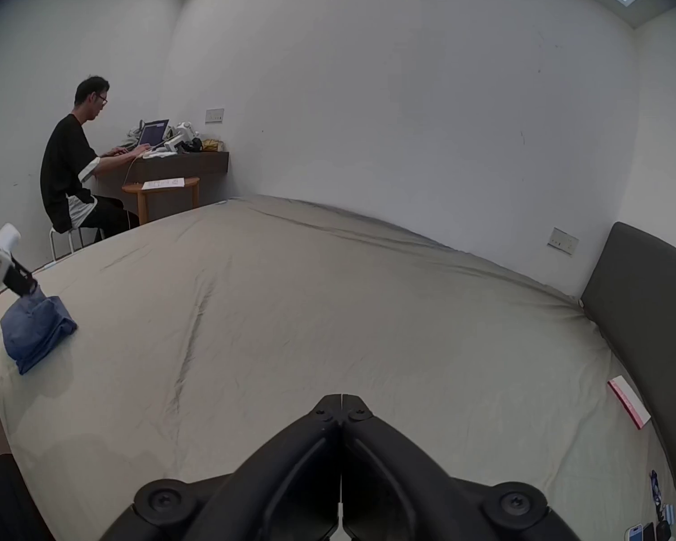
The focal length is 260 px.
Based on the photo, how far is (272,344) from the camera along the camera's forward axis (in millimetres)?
445

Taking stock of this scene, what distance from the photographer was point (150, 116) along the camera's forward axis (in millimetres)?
1497

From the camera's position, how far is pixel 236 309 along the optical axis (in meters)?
0.512

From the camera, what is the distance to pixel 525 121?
2.801ft

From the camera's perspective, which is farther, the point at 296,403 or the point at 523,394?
the point at 523,394

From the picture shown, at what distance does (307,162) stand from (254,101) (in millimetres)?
554

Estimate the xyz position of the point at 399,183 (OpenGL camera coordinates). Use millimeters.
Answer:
(301, 439, -1203)

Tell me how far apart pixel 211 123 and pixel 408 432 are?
194.4cm

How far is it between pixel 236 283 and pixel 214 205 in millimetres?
781

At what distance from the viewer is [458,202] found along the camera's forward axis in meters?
1.128

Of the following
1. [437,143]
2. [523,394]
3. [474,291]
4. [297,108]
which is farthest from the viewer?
[297,108]

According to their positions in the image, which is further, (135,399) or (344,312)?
(344,312)

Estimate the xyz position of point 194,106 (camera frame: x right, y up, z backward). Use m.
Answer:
(-1.040, 1.207, -1.423)

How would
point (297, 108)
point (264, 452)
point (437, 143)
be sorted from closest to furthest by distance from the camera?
1. point (264, 452)
2. point (437, 143)
3. point (297, 108)

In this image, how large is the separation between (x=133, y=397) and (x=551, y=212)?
1.600m

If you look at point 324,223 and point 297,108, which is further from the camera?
point 297,108

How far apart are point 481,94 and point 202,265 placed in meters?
1.345

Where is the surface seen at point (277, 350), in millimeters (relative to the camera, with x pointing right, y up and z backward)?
(-109, -143, -433)

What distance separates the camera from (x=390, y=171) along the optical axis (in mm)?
1197

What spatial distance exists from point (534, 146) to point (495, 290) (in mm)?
751

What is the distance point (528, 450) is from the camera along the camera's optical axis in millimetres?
280

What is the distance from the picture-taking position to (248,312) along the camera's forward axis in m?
0.514

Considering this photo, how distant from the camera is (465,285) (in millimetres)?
830
